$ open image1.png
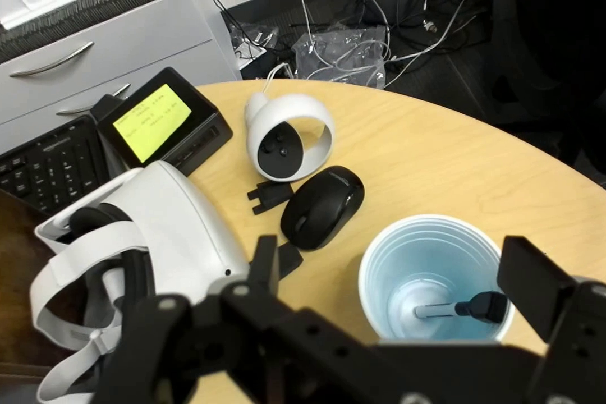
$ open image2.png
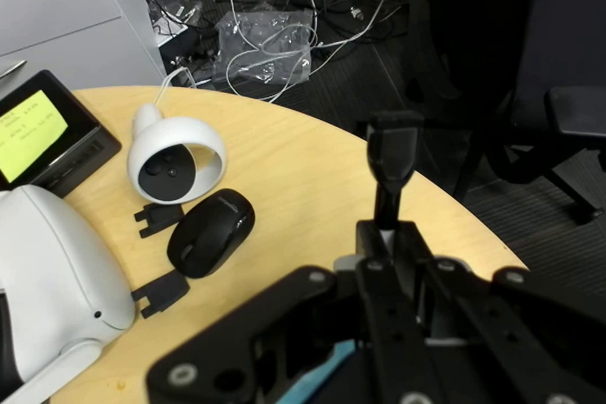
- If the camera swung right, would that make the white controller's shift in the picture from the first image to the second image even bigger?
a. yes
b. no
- a
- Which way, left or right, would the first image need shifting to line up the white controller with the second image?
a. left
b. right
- a
